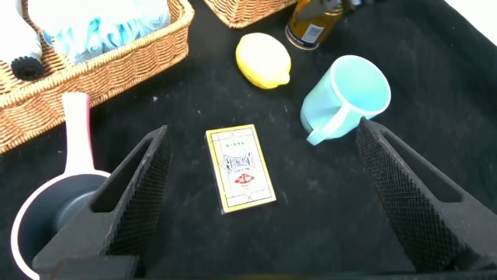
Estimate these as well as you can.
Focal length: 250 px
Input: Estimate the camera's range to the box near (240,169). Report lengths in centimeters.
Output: Around 28.9 centimeters.
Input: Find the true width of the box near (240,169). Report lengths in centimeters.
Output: Around 6.1 centimeters.
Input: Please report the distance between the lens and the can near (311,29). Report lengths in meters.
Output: Around 0.387 meters.
